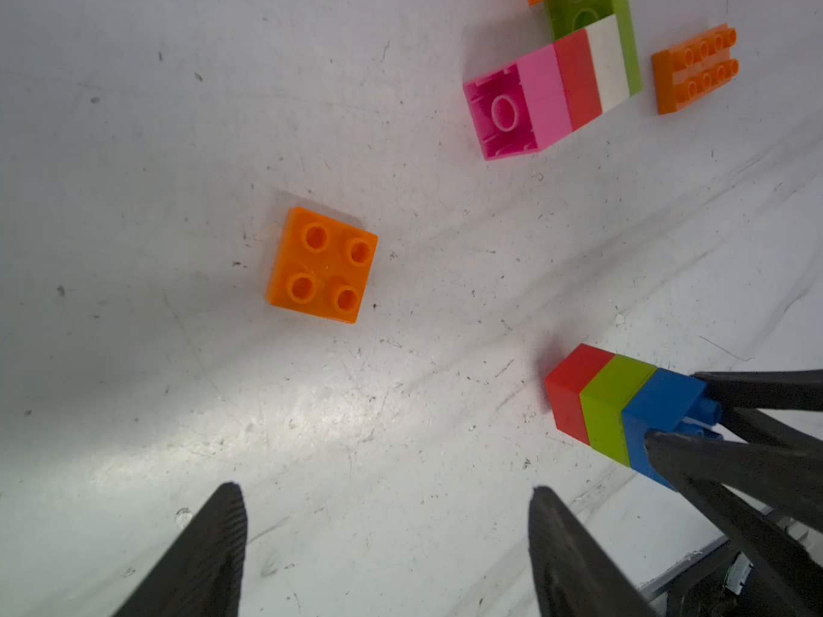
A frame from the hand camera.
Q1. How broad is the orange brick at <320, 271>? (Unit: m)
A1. 0.03 m

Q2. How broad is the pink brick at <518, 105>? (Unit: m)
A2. 0.04 m

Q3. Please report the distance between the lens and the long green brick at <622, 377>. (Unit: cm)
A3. 18 cm

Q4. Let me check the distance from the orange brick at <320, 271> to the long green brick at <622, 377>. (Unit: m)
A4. 0.14 m

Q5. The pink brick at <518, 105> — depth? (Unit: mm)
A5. 154 mm

